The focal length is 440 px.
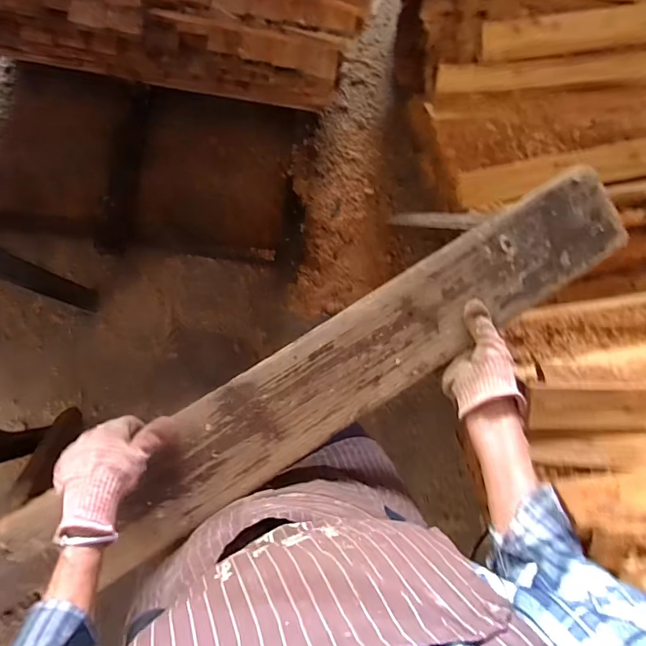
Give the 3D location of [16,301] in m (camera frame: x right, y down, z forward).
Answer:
(-0.832, -0.061, 1.135)

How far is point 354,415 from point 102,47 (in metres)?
1.044

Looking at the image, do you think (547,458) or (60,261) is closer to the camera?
(547,458)

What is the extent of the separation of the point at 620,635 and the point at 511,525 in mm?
209

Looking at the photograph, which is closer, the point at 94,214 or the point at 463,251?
the point at 463,251

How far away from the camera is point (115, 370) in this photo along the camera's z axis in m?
1.162

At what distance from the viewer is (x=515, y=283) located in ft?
1.893

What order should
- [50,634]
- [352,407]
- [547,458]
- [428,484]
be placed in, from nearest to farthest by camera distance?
[50,634], [352,407], [547,458], [428,484]

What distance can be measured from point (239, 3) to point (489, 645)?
41.36 inches

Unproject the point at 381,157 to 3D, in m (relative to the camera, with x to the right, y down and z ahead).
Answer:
(0.184, -0.534, 1.399)

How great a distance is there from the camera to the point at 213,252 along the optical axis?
1.199 metres

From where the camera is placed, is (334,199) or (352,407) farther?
(334,199)

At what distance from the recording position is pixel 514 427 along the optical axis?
1.610 feet

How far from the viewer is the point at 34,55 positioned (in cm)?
104.2

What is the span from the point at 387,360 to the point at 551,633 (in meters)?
0.327

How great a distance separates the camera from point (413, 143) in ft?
4.315

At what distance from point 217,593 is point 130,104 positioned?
1251mm

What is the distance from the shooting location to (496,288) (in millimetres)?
573

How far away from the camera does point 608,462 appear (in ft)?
2.646

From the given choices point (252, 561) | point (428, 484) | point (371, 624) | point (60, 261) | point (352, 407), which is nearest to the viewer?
point (371, 624)

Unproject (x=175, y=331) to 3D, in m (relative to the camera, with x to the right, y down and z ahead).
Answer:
(-0.409, 0.022, 1.194)

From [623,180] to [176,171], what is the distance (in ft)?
3.697

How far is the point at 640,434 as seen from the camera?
842 mm
